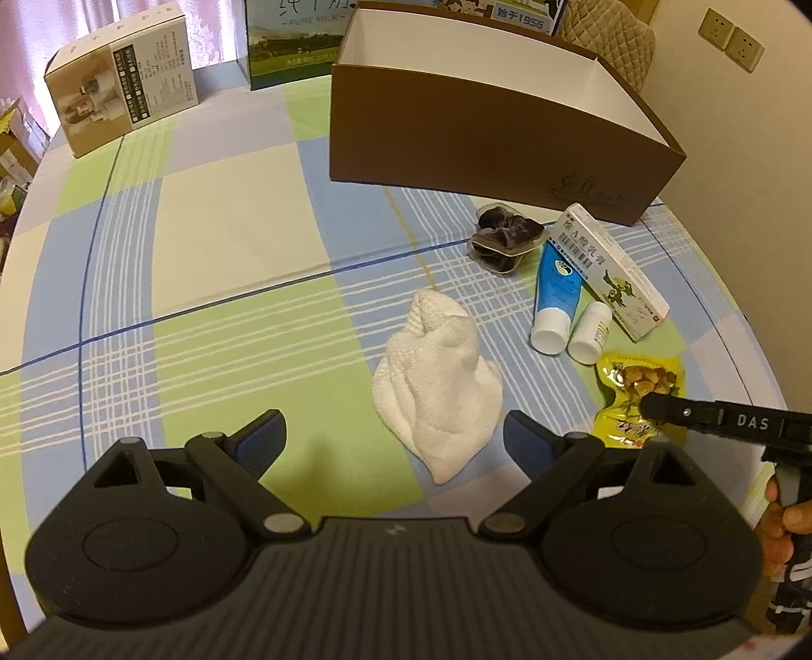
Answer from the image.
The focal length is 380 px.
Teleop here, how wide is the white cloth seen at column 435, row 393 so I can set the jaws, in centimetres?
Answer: Roughly 8.8 centimetres.
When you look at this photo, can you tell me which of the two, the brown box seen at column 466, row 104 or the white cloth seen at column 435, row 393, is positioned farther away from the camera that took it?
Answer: The brown box.
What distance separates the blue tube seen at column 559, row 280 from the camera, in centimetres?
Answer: Roughly 30.0 centimetres.
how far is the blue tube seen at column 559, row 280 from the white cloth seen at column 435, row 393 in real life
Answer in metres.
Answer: Roughly 0.171 metres.
